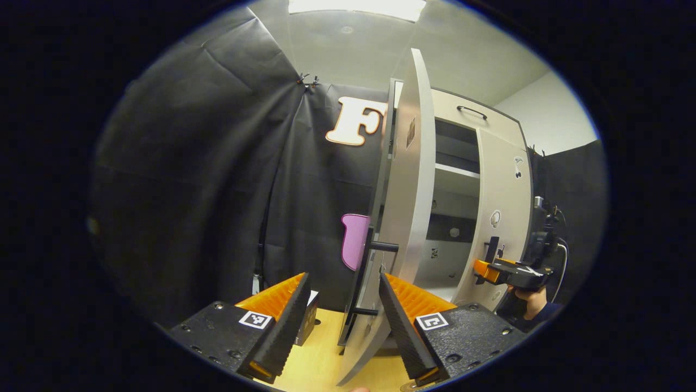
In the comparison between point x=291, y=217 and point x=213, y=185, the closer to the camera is point x=213, y=185.
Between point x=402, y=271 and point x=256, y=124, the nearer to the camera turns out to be point x=402, y=271.
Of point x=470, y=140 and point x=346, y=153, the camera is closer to point x=470, y=140.
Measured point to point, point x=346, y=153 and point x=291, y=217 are 355 millimetres apart.
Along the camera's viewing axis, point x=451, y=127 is 385 millimetres out.
